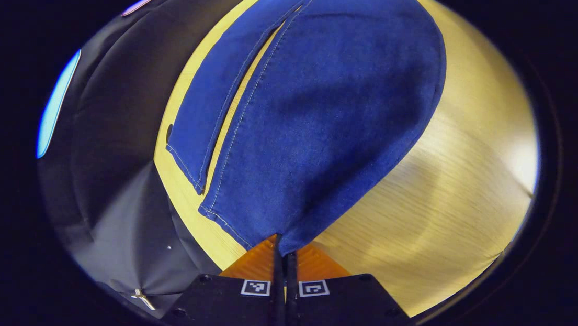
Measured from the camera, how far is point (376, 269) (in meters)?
0.098

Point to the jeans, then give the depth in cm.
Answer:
(319, 100), 12.3 cm

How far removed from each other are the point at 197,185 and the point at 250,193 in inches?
4.71

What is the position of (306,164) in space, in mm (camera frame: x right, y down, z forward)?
(14, 2, 129)

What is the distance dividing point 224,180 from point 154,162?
0.405 meters

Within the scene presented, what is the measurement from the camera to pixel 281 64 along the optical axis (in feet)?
0.464

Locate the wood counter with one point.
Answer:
(455,190)

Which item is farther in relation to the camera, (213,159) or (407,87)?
(213,159)

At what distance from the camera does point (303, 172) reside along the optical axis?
0.429 ft

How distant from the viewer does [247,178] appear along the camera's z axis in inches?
6.53

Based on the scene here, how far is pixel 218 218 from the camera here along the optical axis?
0.637 feet

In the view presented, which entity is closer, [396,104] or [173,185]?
[396,104]

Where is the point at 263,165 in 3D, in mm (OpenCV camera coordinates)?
(-24, 3, 154)

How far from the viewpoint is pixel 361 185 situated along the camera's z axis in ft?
0.348

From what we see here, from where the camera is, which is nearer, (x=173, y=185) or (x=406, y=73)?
(x=406, y=73)

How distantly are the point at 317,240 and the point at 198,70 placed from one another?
13.70 inches

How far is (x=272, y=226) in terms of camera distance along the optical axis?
147mm

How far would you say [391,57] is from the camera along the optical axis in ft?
0.284

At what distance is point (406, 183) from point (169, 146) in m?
0.395
